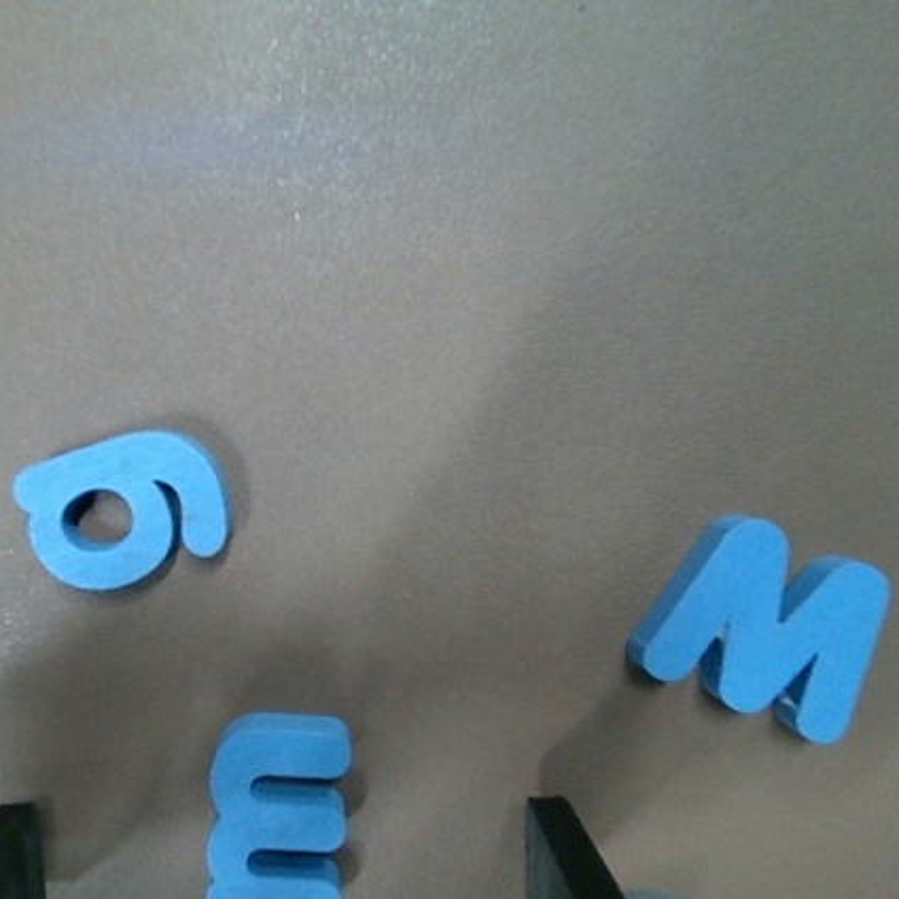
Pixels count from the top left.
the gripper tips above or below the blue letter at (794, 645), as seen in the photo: below
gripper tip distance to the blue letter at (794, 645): 9.9 cm
